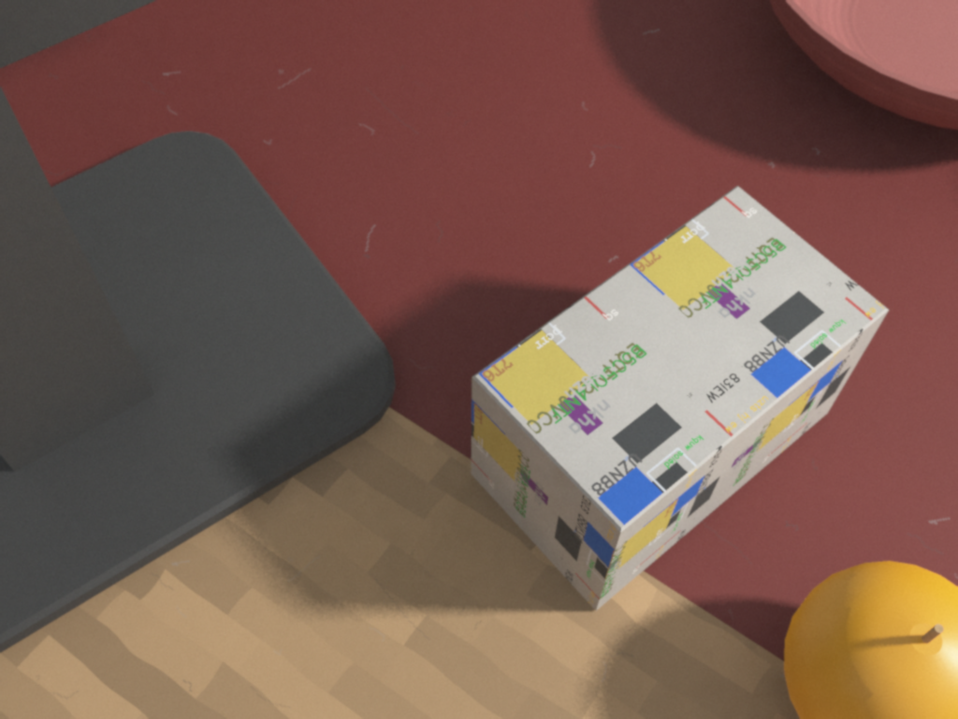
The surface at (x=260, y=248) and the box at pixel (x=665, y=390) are 19 centimetres apart.
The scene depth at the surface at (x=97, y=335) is 37 centimetres.
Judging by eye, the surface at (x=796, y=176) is 48 centimetres from the camera.
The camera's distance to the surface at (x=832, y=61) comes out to 46 centimetres.
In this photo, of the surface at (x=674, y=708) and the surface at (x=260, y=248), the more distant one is the surface at (x=260, y=248).
